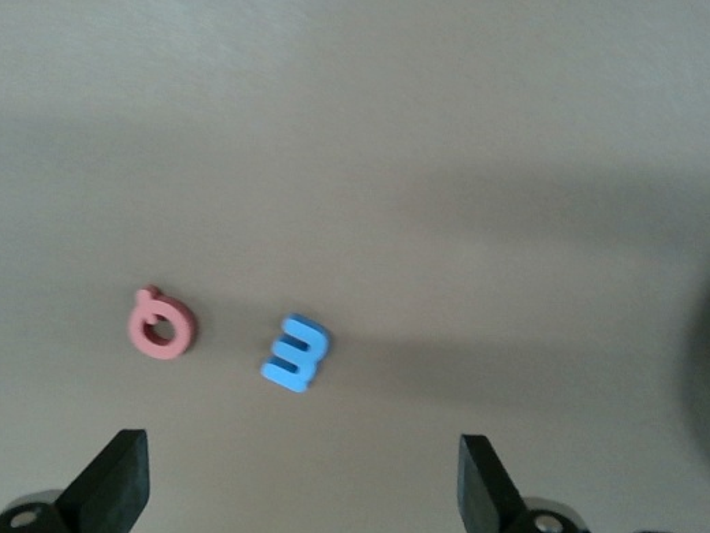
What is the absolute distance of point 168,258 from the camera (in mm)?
263

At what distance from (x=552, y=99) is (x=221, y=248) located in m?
0.165

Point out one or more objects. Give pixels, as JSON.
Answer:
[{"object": "pink ring-shaped letter", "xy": [160, 328]}]

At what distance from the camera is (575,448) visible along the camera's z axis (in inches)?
10.80

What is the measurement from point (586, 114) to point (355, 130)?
0.325ft

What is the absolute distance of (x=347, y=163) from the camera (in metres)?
0.242

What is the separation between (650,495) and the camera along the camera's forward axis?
27.8 centimetres

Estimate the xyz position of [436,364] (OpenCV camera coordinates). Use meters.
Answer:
(0.040, 0.049, 0.267)

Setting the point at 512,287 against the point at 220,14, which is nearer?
the point at 220,14

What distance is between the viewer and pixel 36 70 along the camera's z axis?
241mm

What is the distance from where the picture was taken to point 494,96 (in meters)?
0.228

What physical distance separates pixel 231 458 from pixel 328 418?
0.063 meters

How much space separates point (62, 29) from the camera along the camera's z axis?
23.5 centimetres

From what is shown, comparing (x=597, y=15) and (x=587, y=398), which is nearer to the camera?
(x=597, y=15)

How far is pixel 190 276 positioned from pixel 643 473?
252mm

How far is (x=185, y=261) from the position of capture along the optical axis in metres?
0.263

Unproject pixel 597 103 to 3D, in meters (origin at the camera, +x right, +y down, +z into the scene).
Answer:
(0.102, -0.069, 0.225)

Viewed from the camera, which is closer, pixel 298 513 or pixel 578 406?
pixel 578 406
